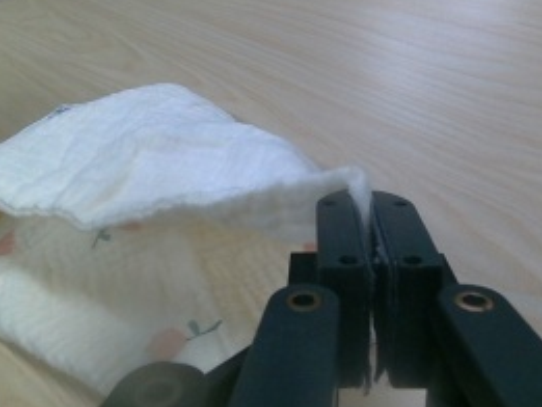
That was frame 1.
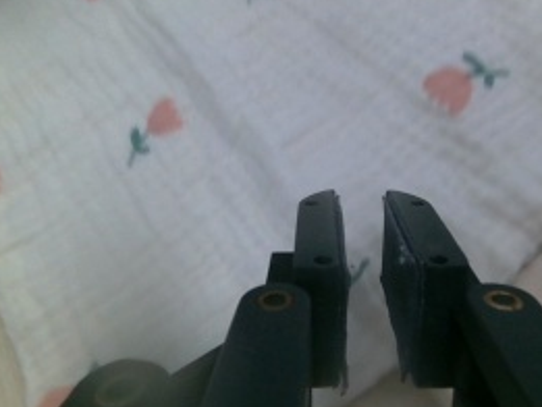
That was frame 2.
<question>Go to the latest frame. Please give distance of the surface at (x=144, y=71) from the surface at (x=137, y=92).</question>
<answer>10 mm</answer>
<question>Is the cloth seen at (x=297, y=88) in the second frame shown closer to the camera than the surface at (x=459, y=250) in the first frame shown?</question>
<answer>Yes</answer>
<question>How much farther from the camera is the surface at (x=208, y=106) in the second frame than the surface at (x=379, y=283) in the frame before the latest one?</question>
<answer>85 mm</answer>
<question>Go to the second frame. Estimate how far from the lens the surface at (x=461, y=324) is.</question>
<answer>70 mm</answer>
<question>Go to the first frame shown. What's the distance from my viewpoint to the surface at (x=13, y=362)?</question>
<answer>207 mm</answer>
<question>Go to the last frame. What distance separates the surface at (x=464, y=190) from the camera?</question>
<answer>124 mm</answer>
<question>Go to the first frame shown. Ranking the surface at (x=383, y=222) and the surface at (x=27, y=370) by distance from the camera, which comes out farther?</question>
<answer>The surface at (x=27, y=370)</answer>
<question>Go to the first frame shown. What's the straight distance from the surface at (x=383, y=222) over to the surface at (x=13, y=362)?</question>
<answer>187 mm</answer>
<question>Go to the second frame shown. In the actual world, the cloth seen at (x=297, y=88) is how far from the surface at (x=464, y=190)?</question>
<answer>68 mm</answer>
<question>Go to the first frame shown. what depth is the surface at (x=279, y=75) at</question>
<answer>309 mm</answer>
